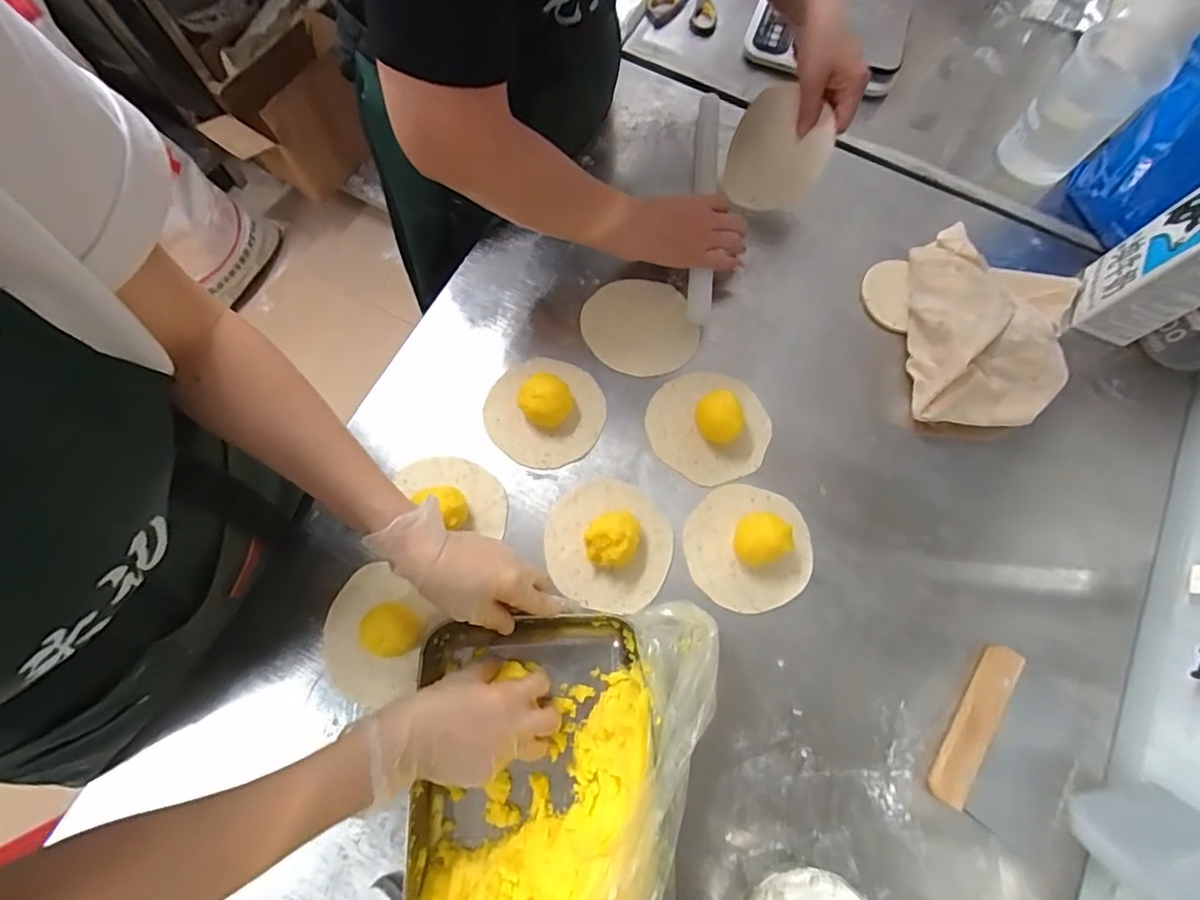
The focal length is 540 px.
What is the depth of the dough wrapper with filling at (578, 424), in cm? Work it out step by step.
Edges: (482, 413), (606, 412)
Actual span ≈ 13.0 cm
Span in the image = √((606 − 482)² + (413 − 412)²) = 124 px
Distance = focal length × actual span ÷ span in the image = 540 × 13.0 ÷ 124 = 56.6 cm
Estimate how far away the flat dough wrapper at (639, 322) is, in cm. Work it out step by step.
Edges: (580, 330), (700, 330)
Actual span ≈ 13.7 cm
Span in the image = 700 − 580 = 120 px
Distance = focal length × actual span ÷ span in the image = 540 × 13.7 ÷ 120 = 61.6 cm
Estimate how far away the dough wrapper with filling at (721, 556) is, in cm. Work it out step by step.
Edges: (682, 548), (812, 548)
Actual span ≈ 12.6 cm
Span in the image = 812 − 682 = 130 px
Distance = focal length × actual span ÷ span in the image = 540 × 12.6 ÷ 130 = 52.3 cm
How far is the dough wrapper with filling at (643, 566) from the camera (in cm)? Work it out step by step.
Edges: (606, 477), (606, 612)
Actual span ≈ 13.1 cm
Span in the image = 612 − 477 = 135 px
Distance = focal length × actual span ÷ span in the image = 540 × 13.1 ÷ 135 = 52.4 cm
